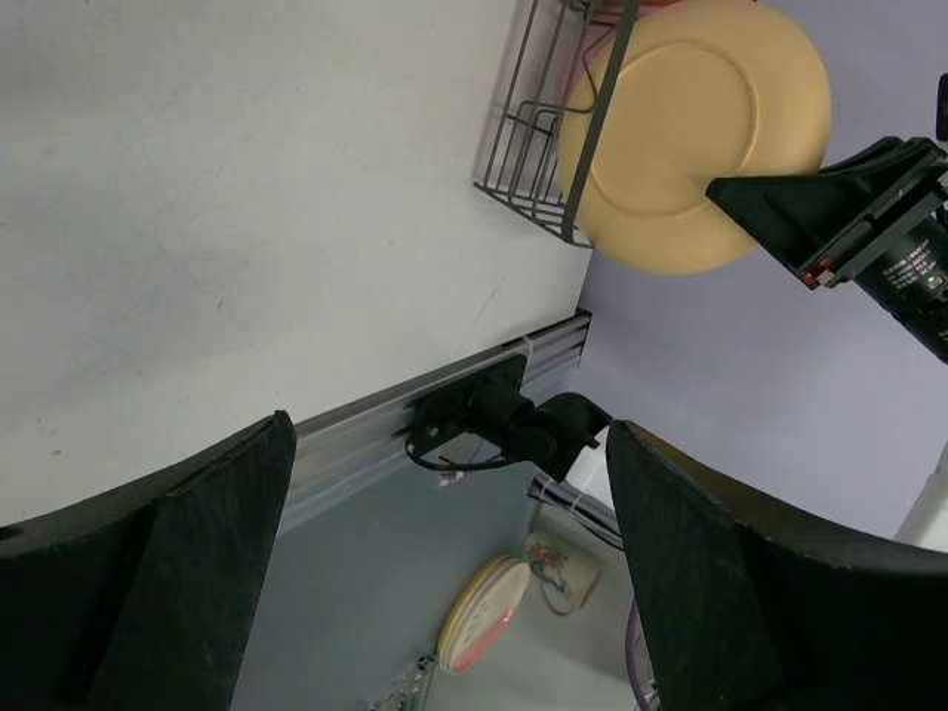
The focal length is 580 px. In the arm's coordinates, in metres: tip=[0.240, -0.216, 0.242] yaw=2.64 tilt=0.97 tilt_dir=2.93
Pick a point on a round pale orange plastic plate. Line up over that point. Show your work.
Round pale orange plastic plate: pixel (722, 89)
Going straight down, the gripper lands at: (46, 213)
Offset right in the picture ≈ 0.346 m
Offset up in the picture ≈ 0.018 m
Picture right, in the arm's axes = (cos(yaw), sin(yaw)) = (cos(2.64), sin(2.64)) = (-0.877, 0.481)
Picture up, in the arm's axes = (-sin(yaw), cos(yaw)) = (-0.481, -0.877)
Move = offset right · picture right + offset up · picture up = 0.346 · (-0.877, 0.481) + 0.018 · (-0.481, -0.877) = (-0.312, 0.151) m
Goal = tip + move = (0.240, -0.216) + (-0.312, 0.151) = (-0.072, -0.065) m
Distance to move = √((-0.312)² + 0.151²) = 0.347 m
Lined up to begin with (within 0.02 m)? 0.347 ≥ 0.02, so no
